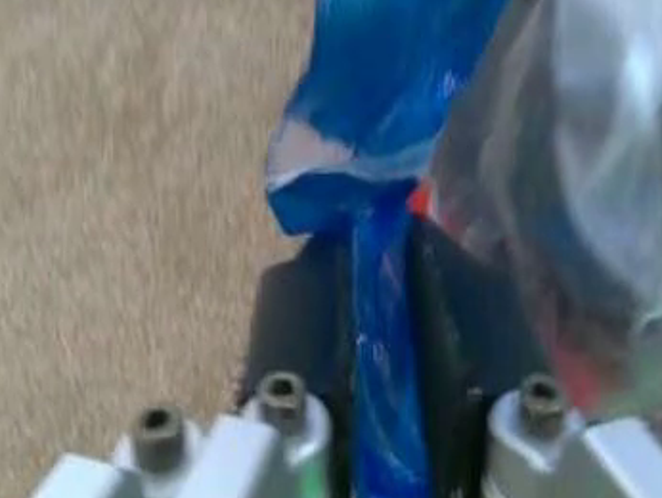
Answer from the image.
What is the true 3D distance from point <360, 148> to point <102, 22>?
38.4 centimeters.
How far away from the viewer does point <22, 75> sit?
42.8 centimeters.
Identify the one closer to the camera: point <14, 236> or point <360, 148>.
Point <360, 148>.
Seen from the camera, which is farther off, point <102, 22> or point <71, 364>?
Point <102, 22>.
Give me the range from the camera to point <370, 198>.
12.6 centimeters.
Point <243, 265> is how far from the camera?
39.1 centimeters.
